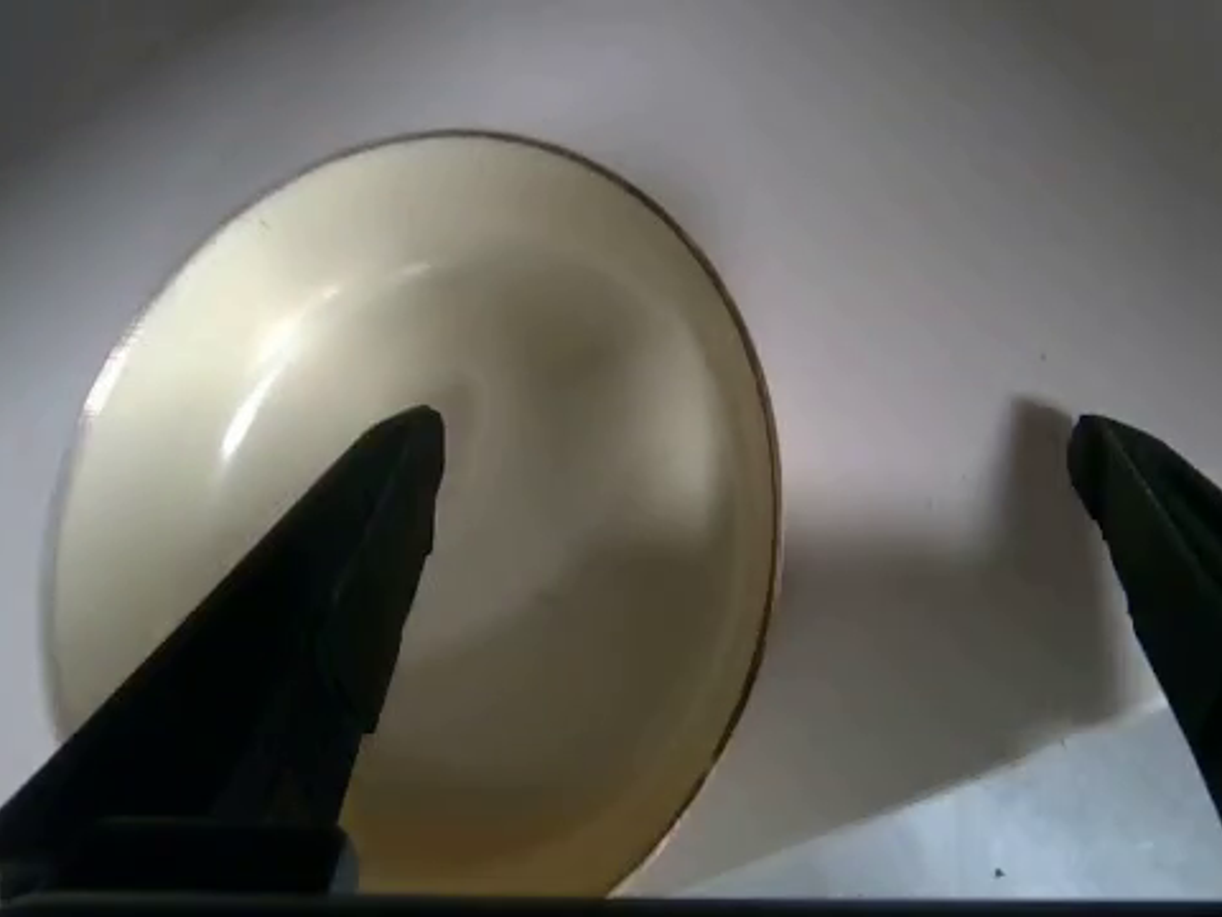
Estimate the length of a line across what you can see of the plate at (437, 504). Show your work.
Actual size ≈ 14.4 cm
Opposite edges: (129, 339), (751, 672)
Size in pixels = √((751 − 129)² + (672 − 339)²) = 706 px
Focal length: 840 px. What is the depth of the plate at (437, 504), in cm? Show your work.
Depth = focal length × actual size / size in pixels = 840 × 14.4 / 706 = 17.1 cm
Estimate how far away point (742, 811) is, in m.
0.15
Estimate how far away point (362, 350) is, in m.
0.18
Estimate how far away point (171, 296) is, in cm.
17.1
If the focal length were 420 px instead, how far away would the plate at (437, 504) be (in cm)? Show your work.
Depth = focal length × actual size / size in pixels = 420 × 14.4 / 706 = 8.6 cm
